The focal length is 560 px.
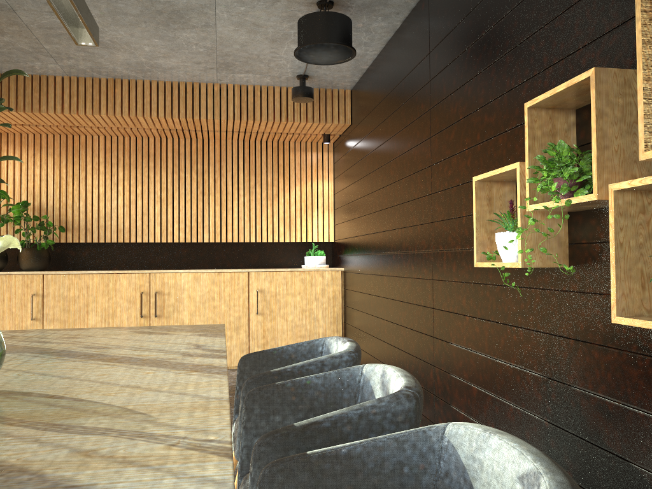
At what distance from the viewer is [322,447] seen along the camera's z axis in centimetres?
180

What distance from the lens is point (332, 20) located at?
4437 mm

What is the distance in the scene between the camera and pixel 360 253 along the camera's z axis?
260 inches

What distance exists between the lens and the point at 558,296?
2.72 m

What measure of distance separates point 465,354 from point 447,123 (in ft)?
5.34

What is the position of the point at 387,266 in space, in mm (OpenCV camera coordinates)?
(600, 215, 5518)

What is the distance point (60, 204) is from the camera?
748 centimetres

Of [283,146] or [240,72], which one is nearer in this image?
[240,72]

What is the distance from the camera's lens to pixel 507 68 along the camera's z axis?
320 centimetres

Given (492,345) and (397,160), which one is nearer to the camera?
(492,345)

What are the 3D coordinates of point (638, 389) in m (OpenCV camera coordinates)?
(1.22, 0.57, 2.20)

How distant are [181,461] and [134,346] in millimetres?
1871

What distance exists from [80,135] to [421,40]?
4972 millimetres

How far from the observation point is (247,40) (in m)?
5.43

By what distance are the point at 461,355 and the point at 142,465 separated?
2.92 metres

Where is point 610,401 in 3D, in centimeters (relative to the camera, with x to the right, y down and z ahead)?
(119, 66, 236)

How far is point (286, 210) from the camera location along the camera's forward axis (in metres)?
7.97

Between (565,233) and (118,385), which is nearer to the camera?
(118,385)

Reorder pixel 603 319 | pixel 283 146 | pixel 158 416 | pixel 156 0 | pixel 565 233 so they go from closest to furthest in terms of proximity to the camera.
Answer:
pixel 158 416 → pixel 603 319 → pixel 565 233 → pixel 156 0 → pixel 283 146

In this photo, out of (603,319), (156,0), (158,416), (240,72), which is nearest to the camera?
(158,416)

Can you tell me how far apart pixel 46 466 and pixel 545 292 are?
236 centimetres

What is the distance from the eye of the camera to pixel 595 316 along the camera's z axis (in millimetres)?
2451

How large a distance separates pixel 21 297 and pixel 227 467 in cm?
652
